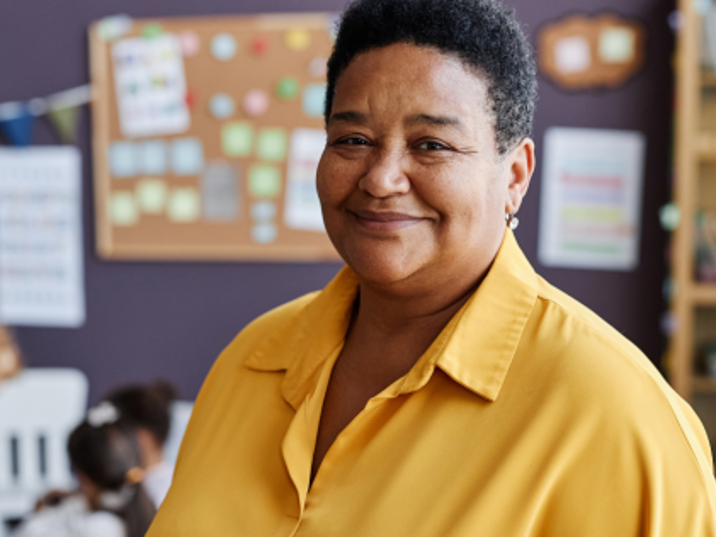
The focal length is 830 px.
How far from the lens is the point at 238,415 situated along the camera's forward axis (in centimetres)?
100

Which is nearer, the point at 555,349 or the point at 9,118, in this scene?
the point at 555,349

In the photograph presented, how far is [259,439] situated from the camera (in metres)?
0.95

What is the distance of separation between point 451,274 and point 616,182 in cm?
217

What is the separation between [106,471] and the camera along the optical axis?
2012 mm

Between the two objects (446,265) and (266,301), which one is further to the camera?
(266,301)

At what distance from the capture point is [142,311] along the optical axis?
3.23 m

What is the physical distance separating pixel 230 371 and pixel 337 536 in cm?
32

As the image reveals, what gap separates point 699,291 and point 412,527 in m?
2.18

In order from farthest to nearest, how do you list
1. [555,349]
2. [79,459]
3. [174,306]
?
[174,306]
[79,459]
[555,349]

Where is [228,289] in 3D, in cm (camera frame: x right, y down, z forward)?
(-49, 8, 316)

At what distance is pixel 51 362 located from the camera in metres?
3.28

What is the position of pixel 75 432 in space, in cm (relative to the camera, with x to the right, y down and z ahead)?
(-72, 42, 211)

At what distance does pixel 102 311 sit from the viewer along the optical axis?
3.24 meters

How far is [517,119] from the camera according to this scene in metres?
0.87

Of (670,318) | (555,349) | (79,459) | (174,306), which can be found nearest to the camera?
(555,349)

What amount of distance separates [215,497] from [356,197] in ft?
1.22

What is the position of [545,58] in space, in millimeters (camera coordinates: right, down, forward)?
(645, -725, 2891)

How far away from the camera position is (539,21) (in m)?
2.89

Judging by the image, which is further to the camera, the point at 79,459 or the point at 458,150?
the point at 79,459

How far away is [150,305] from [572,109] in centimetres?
172

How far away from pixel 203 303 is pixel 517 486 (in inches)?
100

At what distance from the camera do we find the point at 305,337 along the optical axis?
1030mm
